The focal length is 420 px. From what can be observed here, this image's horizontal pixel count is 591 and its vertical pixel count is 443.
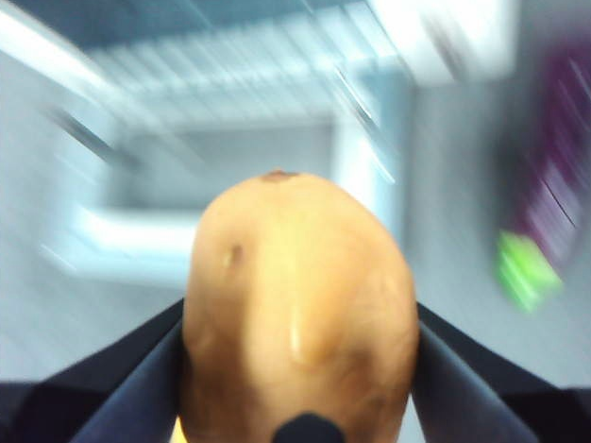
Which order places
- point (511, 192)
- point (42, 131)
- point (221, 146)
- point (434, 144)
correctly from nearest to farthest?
1. point (511, 192)
2. point (434, 144)
3. point (221, 146)
4. point (42, 131)

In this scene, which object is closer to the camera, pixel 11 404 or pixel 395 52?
pixel 11 404

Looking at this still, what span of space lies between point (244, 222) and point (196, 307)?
0.071 ft

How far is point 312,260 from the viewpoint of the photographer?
0.278ft

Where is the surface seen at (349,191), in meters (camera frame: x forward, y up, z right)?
(0.332, 0.024, 0.043)

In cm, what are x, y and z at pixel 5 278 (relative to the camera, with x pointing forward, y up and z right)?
(45.6, -6.0, -30.6)

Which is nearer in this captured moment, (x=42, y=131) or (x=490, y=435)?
(x=490, y=435)

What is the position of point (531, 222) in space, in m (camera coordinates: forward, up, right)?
(0.255, -0.001, 0.142)

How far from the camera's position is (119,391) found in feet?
0.262

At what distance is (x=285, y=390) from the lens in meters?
0.080

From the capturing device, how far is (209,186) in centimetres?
38.2

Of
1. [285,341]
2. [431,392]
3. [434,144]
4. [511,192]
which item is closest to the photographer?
[285,341]

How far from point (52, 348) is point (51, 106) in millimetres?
257

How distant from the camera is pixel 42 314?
0.427 metres

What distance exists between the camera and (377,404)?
0.086m

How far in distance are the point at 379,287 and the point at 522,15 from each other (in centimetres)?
30.4

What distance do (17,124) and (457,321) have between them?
0.504 metres

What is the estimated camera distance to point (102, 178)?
0.429 m

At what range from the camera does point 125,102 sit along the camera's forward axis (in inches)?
17.04

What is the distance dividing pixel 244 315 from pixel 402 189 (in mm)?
254

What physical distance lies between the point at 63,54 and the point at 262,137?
6.77 inches

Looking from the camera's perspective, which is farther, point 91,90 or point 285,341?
point 91,90

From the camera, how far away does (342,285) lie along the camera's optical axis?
8.5cm
